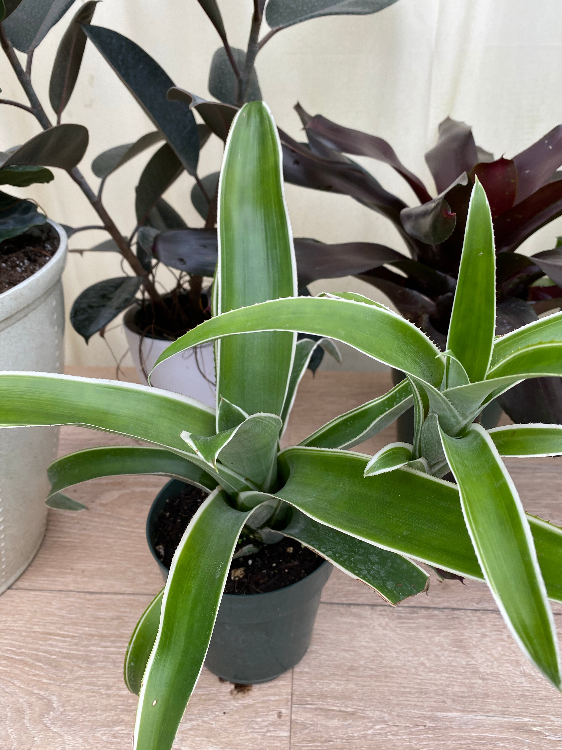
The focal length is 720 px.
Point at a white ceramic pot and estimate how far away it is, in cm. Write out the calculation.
Pixel: (175, 367)
Edges: (125, 334), (214, 390)
Apparent size = sqrt((214 - 125)**2 + (390 - 334)**2) = 105 px
Real size ~ 11.7 cm
Distance = focal length * real size / apparent size = 720 * 11.7 / 105 = 80.2 cm
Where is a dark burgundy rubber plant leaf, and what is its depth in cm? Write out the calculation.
Pixel: (150, 91)
Edges: (100, 26), (196, 170)
Apparent size = sqrt((196 - 100)**2 + (170 - 26)**2) = 173 px
Real size ~ 16.2 cm
Distance = focal length * real size / apparent size = 720 * 16.2 / 173 = 67.4 cm
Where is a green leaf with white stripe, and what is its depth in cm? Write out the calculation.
Pixel: (253, 261)
Edges: (253, 103), (255, 412)
Apparent size = sqrt((255 - 253)**2 + (412 - 103)**2) = 309 px
Real size ~ 22.1 cm
Distance = focal length * real size / apparent size = 720 * 22.1 / 309 = 51.5 cm
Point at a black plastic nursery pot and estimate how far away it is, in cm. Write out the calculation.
Pixel: (255, 619)
Edges: (151, 508), (296, 662)
Apparent size = sqrt((296 - 151)**2 + (662 - 508)**2) = 212 px
Real size ~ 17.2 cm
Distance = focal length * real size / apparent size = 720 * 17.2 / 212 = 58.4 cm
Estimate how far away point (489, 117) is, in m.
0.88
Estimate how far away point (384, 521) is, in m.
0.46
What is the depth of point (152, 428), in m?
0.49
